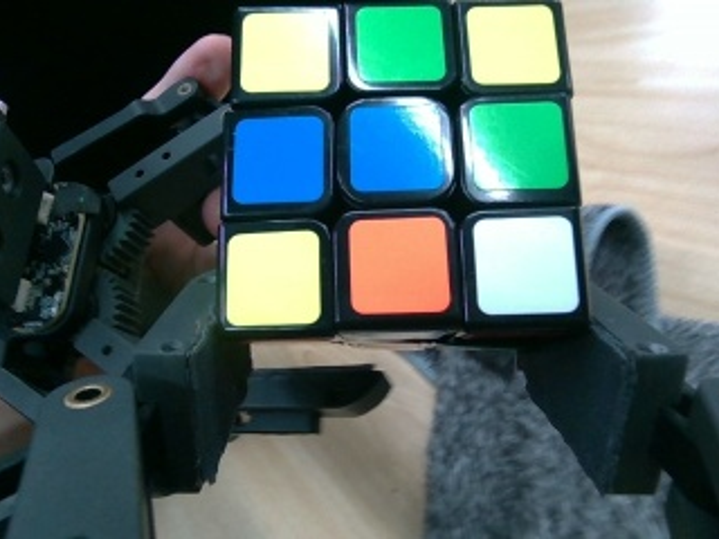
what is distance of the surface at (670, 221) to the camera
[m] A rough figure will do.
Approx. 0.25 m
How far from the camera would you say the surface at (117, 209) is, in m? A rough figure will do.
Approx. 0.15 m
So is the surface at (28, 344) further from the camera than 0.068 m, would you say?
Yes
